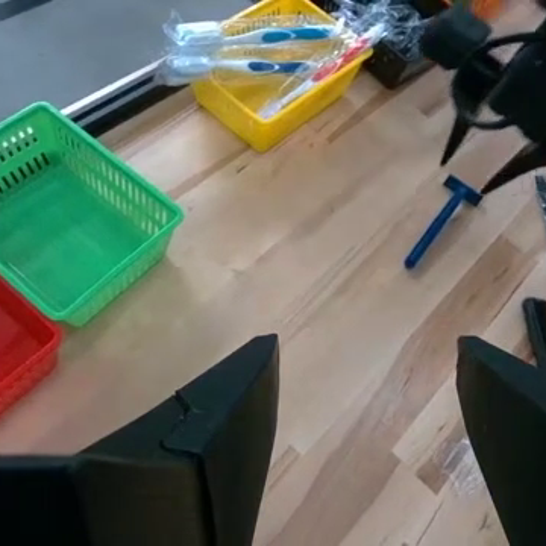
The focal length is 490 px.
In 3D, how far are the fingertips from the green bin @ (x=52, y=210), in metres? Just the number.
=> 0.369
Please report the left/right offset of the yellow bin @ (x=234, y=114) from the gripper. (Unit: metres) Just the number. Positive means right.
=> -0.086
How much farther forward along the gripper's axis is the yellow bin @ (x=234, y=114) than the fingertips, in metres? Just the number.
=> 0.353
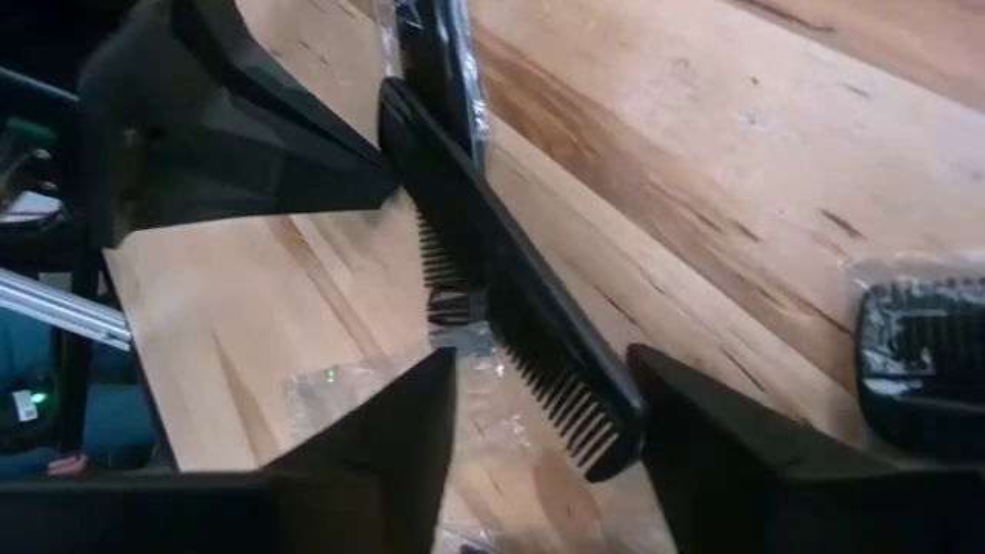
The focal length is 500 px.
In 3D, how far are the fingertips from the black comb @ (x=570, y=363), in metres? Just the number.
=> 0.010
